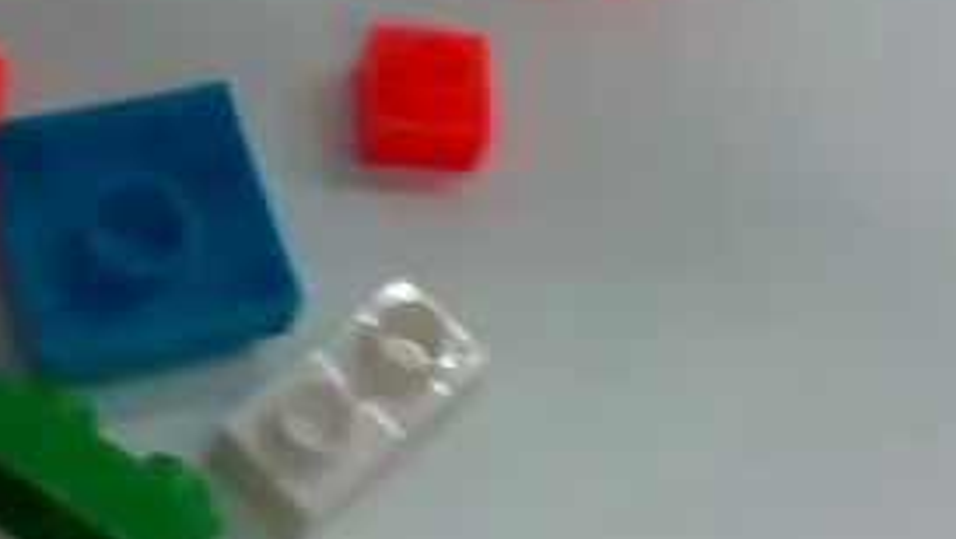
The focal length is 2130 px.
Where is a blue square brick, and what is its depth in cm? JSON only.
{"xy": [138, 236], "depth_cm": 25.2}
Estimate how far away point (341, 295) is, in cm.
26.3
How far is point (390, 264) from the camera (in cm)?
26.6
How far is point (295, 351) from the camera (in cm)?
25.8
